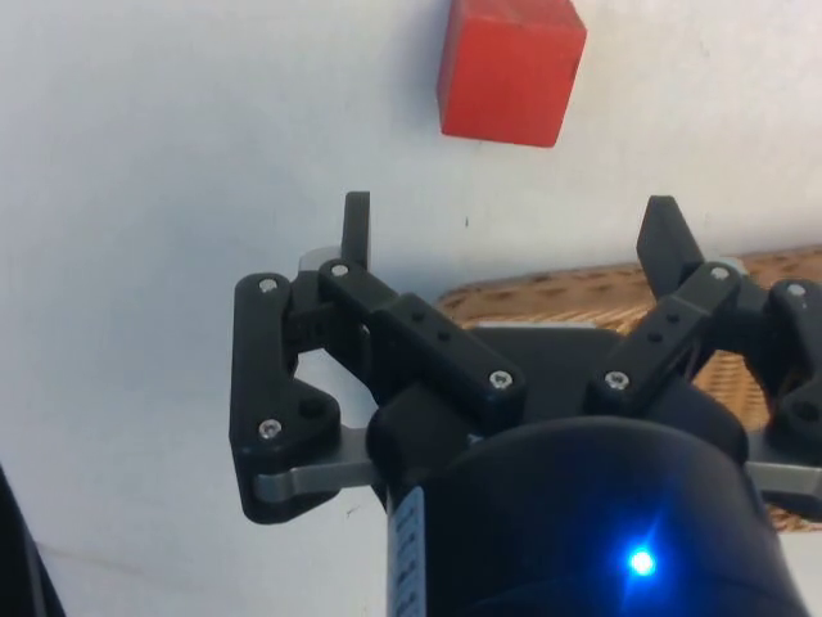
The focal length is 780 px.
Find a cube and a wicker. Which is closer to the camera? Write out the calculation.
Cube: at (511, 52), depth ~ 30.0 cm
Wicker: at (606, 296), depth ~ 38.4 cm
Depths: 30.0 < 38.4
Answer: cube
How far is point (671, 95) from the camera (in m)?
0.362
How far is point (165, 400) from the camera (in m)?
0.483
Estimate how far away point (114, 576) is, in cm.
60.3
